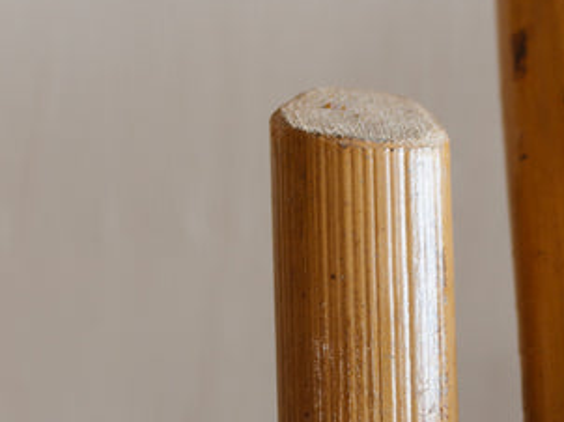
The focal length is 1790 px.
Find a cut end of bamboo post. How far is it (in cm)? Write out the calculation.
Position in the image: (361, 118)
Opposite edges: (279, 109), (447, 135)
Apparent size = sqrt((447 - 279)**2 + (135 - 109)**2) = 170 px
Physical size ~ 2.3 cm
Distance from the camera = focal length * physical size / apparent size = 1790 * 2.3 / 170 = 24.2 cm
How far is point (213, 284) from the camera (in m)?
0.345
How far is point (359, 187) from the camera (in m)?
0.237
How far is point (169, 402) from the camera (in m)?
0.338
